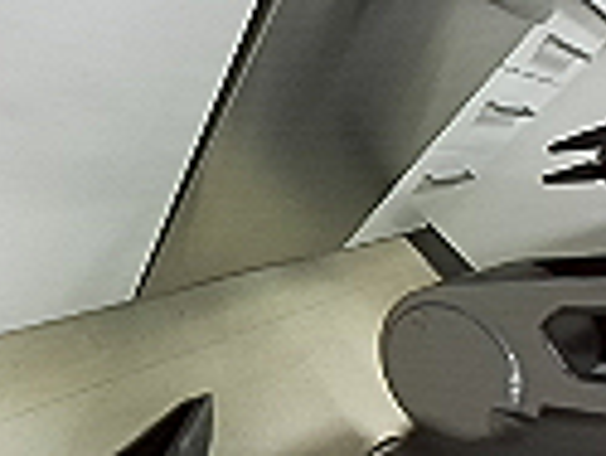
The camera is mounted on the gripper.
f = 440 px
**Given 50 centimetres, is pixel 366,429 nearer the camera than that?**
no

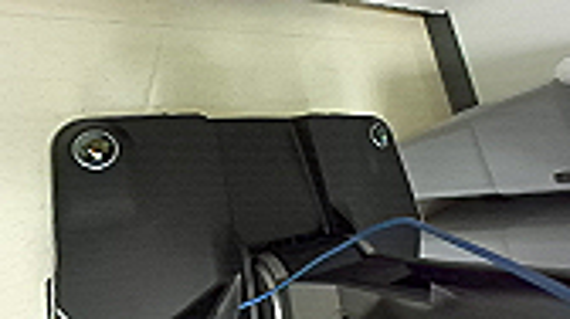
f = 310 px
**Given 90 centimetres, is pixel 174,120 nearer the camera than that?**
yes

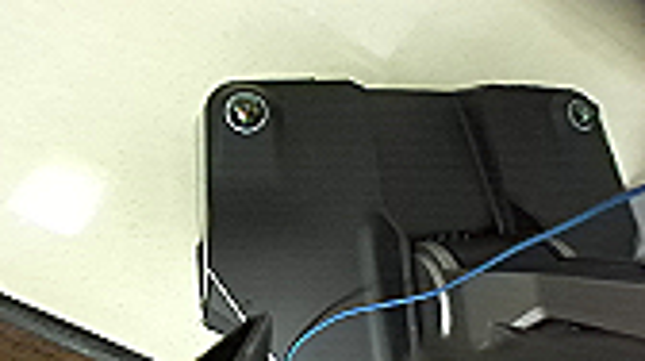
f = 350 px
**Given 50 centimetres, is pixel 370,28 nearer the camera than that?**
no

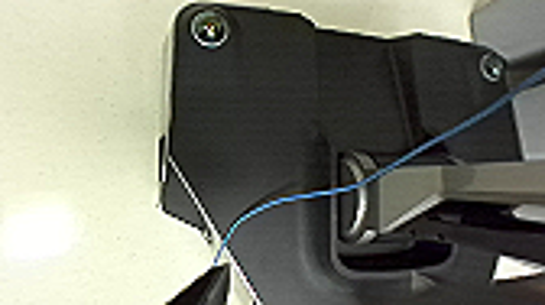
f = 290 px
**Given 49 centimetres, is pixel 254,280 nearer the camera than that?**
yes

